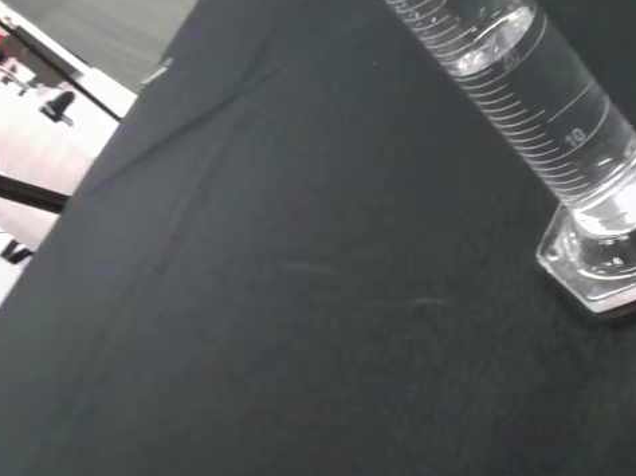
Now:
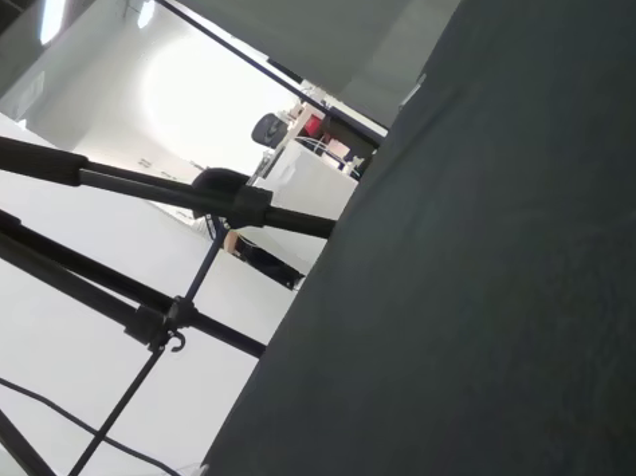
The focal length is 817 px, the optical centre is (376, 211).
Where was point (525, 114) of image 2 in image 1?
[303, 162]
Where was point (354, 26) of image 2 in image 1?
out of view
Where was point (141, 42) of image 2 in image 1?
out of view
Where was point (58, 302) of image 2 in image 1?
out of view
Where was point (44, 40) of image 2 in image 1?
out of view
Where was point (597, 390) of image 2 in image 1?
[392, 443]
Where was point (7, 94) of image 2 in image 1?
out of view
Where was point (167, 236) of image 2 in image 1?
out of view
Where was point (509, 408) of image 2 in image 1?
[312, 445]
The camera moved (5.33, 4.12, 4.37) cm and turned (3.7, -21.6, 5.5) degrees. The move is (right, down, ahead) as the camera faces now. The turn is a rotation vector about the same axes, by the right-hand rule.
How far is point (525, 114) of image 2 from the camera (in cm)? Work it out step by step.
Match in image 1: (303, 162)
Lens distortion: small
Corrected for the turn = (303, 162) rotated by (-3.7, 21.6, -5.5) degrees = (615, 207)
Disparity in y = 207 - 114 = 93 px
Pixels from centre = 207 - 211 = -4 px
Depth = (focal length × move down - pixels from centre × move ahead) / disparity = (817 × 4.12 - (-4) × 4.37) / 93 = (3366.04 - (-17.48)) / 93 = 3383.52 / 93 = 36.4 cm
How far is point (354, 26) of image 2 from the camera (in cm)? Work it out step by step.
Match in image 1: out of view, so can't triangulate
Depth ≈ 234.3 cm
